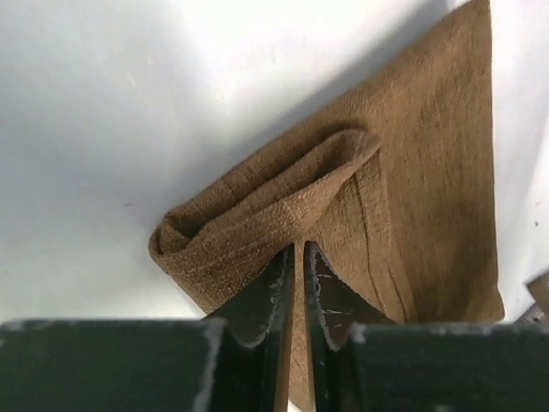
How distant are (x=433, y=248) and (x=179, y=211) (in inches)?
5.97

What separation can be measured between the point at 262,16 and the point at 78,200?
2.97 inches

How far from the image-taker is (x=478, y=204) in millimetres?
210

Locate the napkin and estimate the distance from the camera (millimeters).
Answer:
(424, 189), 194 millimeters

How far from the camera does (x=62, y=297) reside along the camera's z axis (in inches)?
4.90

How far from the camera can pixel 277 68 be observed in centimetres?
13.4

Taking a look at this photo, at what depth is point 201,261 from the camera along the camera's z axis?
0.13 metres

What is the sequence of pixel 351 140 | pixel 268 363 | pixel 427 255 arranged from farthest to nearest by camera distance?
pixel 427 255
pixel 351 140
pixel 268 363

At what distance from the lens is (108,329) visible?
0.04 m

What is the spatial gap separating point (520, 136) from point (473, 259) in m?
0.09

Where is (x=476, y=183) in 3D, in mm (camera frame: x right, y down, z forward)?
(102, -11, 200)

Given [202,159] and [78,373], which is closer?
[78,373]

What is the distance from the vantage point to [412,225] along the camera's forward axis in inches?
8.12

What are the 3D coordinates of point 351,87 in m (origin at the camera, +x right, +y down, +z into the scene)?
(0.030, -0.045, 0.156)

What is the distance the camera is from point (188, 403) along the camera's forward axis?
32 millimetres

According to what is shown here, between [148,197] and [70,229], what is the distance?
23 mm

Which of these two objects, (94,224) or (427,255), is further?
(427,255)

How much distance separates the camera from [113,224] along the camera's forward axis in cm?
12.4
